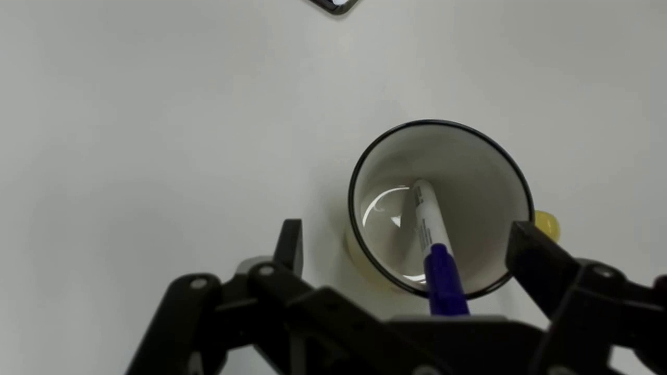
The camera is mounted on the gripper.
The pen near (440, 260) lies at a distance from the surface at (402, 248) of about 9cm.
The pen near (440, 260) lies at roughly 18cm from the camera.
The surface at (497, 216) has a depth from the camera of 21cm.
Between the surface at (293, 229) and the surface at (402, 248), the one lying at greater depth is the surface at (402, 248).
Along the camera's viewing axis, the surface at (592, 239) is 28cm out.
